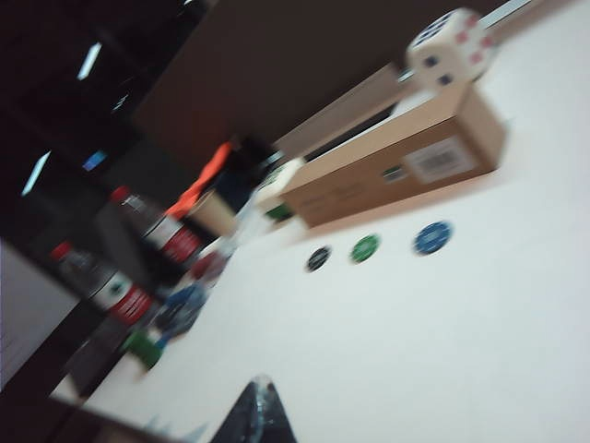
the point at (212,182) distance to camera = 40 inches
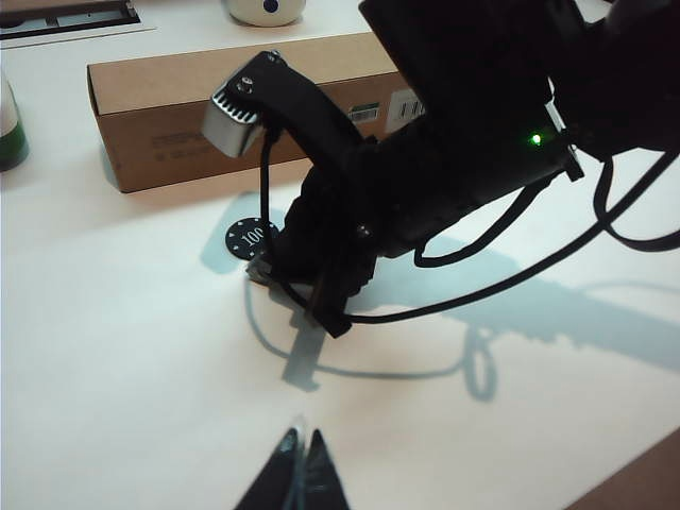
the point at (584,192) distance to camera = 16 inches
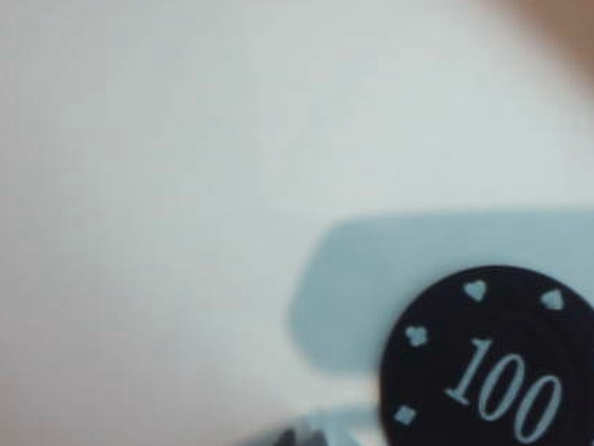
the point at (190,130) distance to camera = 5 inches
